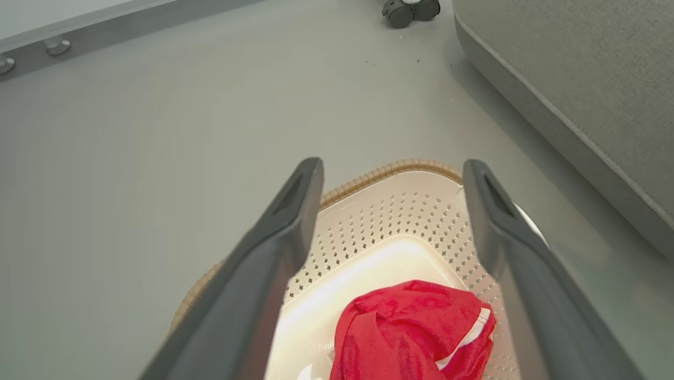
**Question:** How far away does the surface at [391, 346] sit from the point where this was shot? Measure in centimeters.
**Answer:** 35.0 cm.

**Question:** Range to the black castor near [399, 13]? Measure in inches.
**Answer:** 25.1 in.

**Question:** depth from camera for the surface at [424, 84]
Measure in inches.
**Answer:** 23.4 in.

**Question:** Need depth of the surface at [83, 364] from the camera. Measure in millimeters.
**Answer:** 418 mm.

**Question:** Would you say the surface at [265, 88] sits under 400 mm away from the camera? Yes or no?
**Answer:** No.

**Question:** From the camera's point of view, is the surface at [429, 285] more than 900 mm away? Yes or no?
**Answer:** No.

